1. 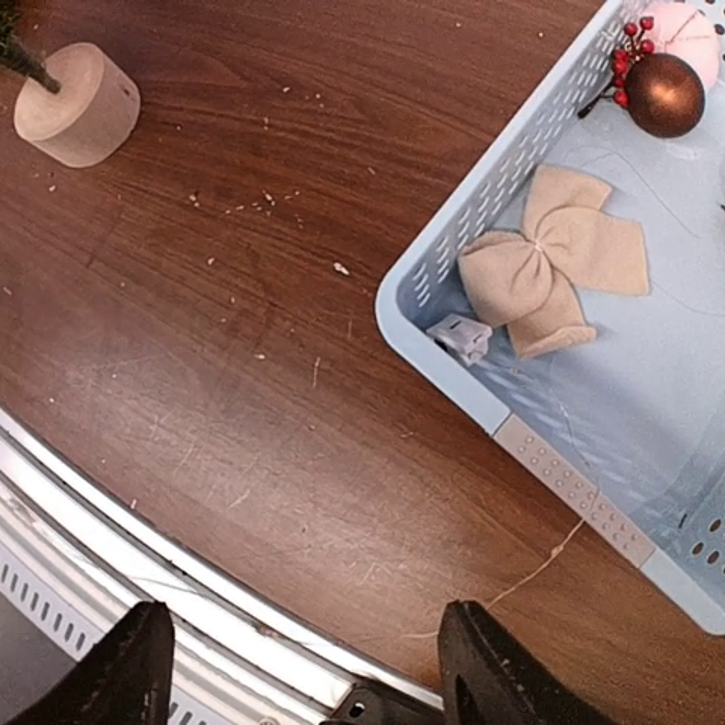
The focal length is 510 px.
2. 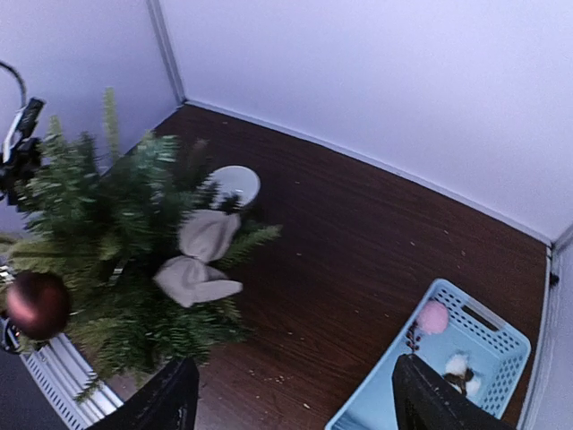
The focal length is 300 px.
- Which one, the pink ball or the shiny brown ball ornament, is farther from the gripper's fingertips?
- the pink ball
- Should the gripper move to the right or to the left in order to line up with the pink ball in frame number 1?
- right
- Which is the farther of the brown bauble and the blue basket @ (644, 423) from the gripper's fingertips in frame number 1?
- the brown bauble
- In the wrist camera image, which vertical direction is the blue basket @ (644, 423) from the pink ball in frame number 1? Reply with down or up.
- down
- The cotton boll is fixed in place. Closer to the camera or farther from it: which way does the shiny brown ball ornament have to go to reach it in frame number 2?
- farther
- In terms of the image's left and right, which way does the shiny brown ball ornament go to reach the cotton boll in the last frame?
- right
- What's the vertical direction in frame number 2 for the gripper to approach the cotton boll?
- down
